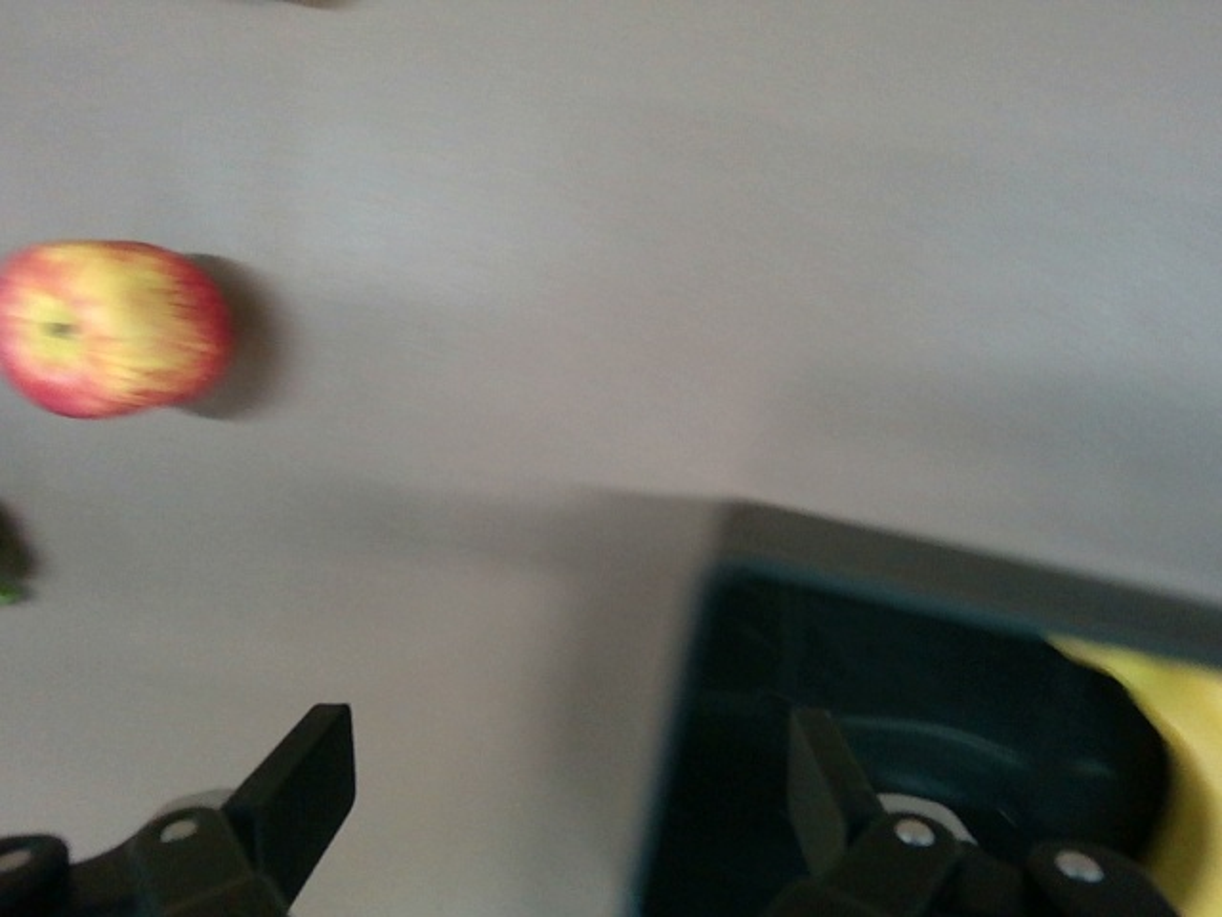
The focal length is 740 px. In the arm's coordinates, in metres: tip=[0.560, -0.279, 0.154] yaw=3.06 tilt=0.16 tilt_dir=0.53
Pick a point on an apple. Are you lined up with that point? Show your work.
Apple: pixel (117, 329)
Spot straight below the gripper: (641, 545)
Gap right in the picture ≈ -0.181 m
Gap up in the picture ≈ 0.096 m
Picture right, in the arm's axes = (cos(yaw), sin(yaw)) = (cos(3.06), sin(3.06)) = (-0.997, 0.082)
Picture up, in the arm's axes = (-sin(yaw), cos(yaw)) = (-0.082, -0.997)
Move = gap right × picture right + gap up × picture up = -0.181 × (-0.997, 0.082) + 0.096 × (-0.082, -0.997) = (0.173, -0.111) m
New position = tip + move = (0.560, -0.279) + (0.173, -0.111) = (0.733, -0.390) m
Distance to move = √(0.173² + (-0.111)²) = 0.206 m
Lined up (within 0.02 m)? 0.206 ≥ 0.02, so no
